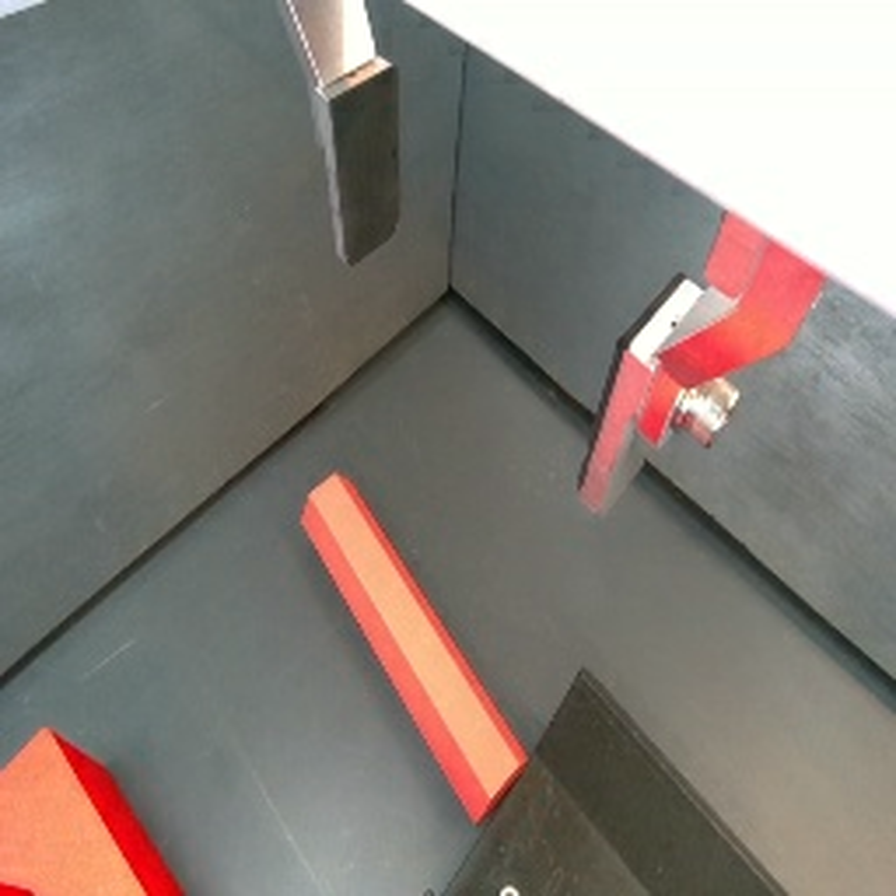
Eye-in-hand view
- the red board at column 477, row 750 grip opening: 3.2 cm.
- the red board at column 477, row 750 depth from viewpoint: 24.0 cm.
